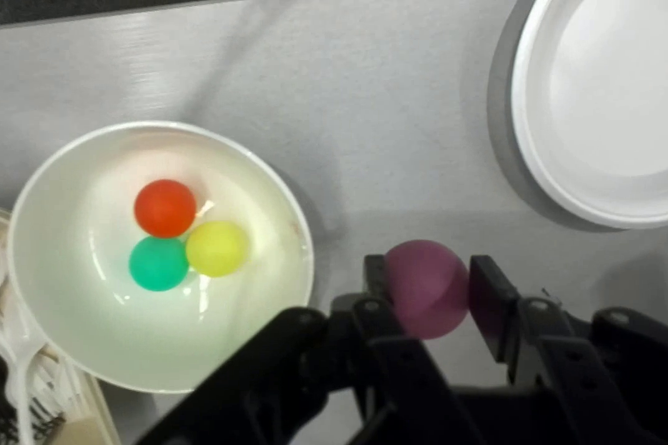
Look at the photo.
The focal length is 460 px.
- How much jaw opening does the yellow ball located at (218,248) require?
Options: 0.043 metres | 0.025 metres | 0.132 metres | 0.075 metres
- 0.043 metres
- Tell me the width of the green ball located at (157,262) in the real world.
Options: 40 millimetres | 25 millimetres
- 40 millimetres
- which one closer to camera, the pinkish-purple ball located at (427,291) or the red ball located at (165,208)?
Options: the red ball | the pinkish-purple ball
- the pinkish-purple ball
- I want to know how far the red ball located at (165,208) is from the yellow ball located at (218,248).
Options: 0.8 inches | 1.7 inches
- 1.7 inches
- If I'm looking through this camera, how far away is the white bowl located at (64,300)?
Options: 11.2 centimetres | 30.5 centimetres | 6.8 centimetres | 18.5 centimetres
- 30.5 centimetres
